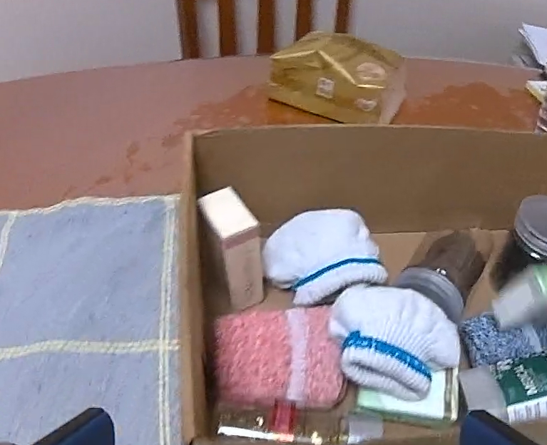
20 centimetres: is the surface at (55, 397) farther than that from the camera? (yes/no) Yes
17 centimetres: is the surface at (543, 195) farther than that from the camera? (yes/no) Yes
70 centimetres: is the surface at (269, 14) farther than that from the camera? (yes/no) Yes
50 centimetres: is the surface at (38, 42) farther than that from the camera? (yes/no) Yes
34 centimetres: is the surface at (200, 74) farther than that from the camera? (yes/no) Yes
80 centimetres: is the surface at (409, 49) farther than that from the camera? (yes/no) Yes
